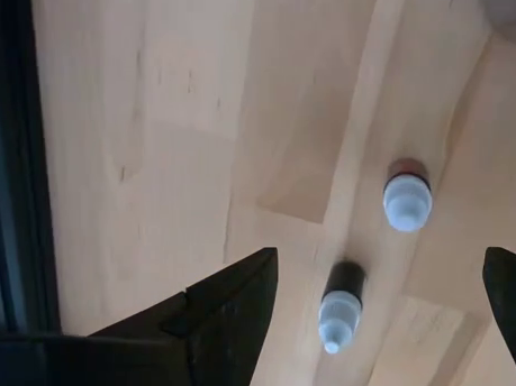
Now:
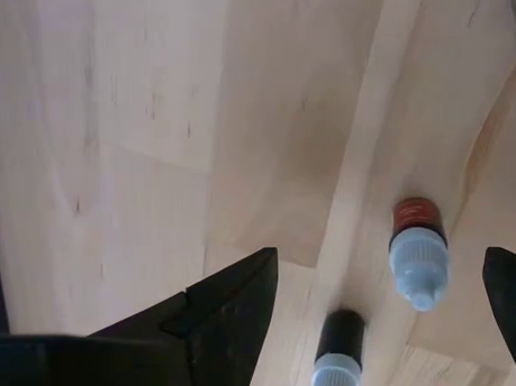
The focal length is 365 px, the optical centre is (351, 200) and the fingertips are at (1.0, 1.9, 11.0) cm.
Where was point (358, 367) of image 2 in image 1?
[358, 303]
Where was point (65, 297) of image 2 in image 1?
[108, 259]
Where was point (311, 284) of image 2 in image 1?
[319, 237]
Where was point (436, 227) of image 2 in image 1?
[423, 181]
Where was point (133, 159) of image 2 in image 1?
[171, 130]
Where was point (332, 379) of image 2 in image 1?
[336, 307]
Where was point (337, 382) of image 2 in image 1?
[341, 310]
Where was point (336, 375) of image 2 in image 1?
[340, 305]
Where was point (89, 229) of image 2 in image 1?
[132, 194]
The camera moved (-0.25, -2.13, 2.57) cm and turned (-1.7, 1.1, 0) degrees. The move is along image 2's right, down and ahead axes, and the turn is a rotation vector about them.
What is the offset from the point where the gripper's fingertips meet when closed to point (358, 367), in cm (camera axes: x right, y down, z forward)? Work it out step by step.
Same point in image 1: (358, 303)
Lens distortion: small
Without the rotation = (358, 303) rotated by (1.7, -1.1, 0) degrees = (351, 291)
Disparity in y = 291 - 367 = -76 px
Pixels from centre = 291 - 200 = 91 px
Depth = (focal length * move down - pixels from centre * move ahead) / disparity = (365 * (-2.13) - 91 * 2.57) / (-76) = (-777.45 - 233.87) / (-76) = -1011.32 / (-76) = 13.3 cm
Right of the camera = (x - centre x) * depth / focal length = (358 - 351) * 13.3 / 365 = 0.3 cm
Down from the camera = (y - centre y) * depth / focal length = (367 - 200) * 13.3 / 365 = 6.1 cm
Offset = (right, down, depth) - fingertips = (0.3, 6.1, 13.3) - (1.0, 1.9, 11.0) = (-0.7, 4.2, 2.3) cm
Is that point where the fingertips would close? no
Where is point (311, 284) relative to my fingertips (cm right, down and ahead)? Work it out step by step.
Same point in image 1: (319, 237)
Lens distortion: small
Without the rotation = (319, 237) rotated by (1.7, -1.1, 0) degrees = (312, 226)
Disparity in y = 226 - 284 = -58 px
Pixels from centre = 226 - 200 = 26 px
Depth = (focal length * move down - pixels from centre * move ahead) / disparity = (365 * (-2.13) - 26 * 2.57) / (-58) = (-777.45 - 66.82) / (-58) = -844.27 / (-58) = 14.6 cm
Right of the camera = (x - centre x) * depth / focal length = (311 - 351) * 14.6 / 365 = -1.6 cm
Down from the camera = (y - centre y) * depth / focal length = (284 - 200) * 14.6 / 365 = 3.4 cm
Offset = (right, down, depth) - fingertips = (-1.6, 3.4, 14.6) - (1.0, 1.9, 11.0) = (-2.6, 1.5, 3.6) cm
Is that point where the fingertips would close? no
